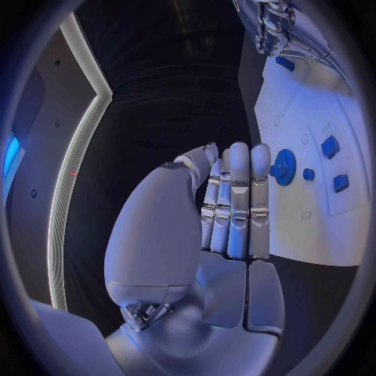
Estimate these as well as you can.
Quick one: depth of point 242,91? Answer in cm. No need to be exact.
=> Depth: 44 centimetres.
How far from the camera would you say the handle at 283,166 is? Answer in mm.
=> 157 millimetres or so.
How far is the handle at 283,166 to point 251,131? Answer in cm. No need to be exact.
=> Approximately 27 centimetres.
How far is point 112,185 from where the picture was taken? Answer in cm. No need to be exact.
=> Around 79 centimetres.
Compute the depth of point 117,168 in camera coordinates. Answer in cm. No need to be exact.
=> I'd estimate 82 centimetres.
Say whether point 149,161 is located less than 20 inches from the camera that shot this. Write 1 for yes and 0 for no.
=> 0
